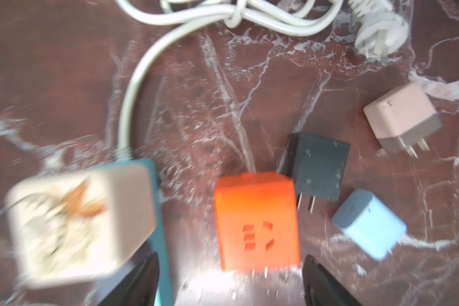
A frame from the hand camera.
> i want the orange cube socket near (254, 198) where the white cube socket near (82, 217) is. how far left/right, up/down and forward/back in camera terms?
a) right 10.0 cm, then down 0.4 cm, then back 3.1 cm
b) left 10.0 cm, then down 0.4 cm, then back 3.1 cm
b) left 10.0 cm, then down 0.4 cm, then back 3.1 cm
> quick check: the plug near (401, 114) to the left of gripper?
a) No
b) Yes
a) No
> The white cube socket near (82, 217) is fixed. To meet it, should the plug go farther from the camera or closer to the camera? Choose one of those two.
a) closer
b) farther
a) closer
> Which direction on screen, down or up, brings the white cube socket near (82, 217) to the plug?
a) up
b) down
a) up
